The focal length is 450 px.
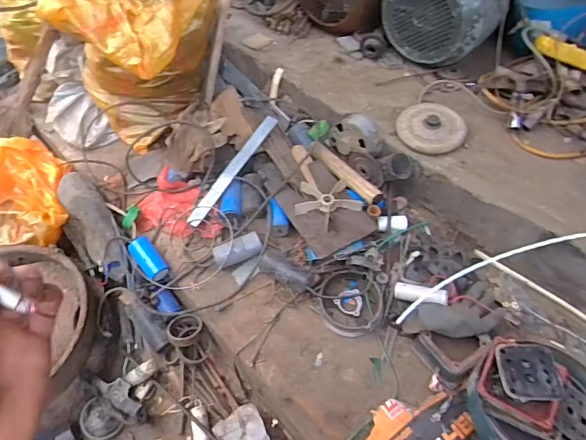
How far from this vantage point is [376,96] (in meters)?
1.128

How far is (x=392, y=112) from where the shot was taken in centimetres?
108.7

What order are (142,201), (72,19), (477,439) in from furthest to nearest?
(142,201) → (72,19) → (477,439)

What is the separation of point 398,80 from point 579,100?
0.384 meters

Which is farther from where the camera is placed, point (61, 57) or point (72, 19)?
point (61, 57)

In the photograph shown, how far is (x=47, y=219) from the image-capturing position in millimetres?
1050

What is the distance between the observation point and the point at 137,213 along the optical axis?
3.569ft

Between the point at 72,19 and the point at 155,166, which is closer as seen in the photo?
the point at 72,19

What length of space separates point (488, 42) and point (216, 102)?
691 millimetres

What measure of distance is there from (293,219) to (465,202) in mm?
361

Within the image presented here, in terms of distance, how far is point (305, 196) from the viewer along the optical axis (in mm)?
1046

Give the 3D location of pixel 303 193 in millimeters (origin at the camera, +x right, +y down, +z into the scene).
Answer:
(21, -61, 1048)

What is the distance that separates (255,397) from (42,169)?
75.3cm

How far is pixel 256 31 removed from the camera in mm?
1320

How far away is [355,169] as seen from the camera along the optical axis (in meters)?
1.061

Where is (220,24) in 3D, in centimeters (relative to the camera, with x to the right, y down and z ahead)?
(-18.0, -48.1, 109.1)

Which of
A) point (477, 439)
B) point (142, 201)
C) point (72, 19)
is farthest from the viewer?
point (142, 201)

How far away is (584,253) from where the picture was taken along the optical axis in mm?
836

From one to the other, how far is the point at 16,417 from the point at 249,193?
840 millimetres

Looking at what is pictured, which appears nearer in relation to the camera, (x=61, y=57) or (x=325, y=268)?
(x=325, y=268)

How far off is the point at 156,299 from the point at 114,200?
286 mm

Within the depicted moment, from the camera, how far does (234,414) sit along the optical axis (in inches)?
37.46

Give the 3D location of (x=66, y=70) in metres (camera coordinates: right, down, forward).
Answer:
(-0.642, -0.425, 1.219)
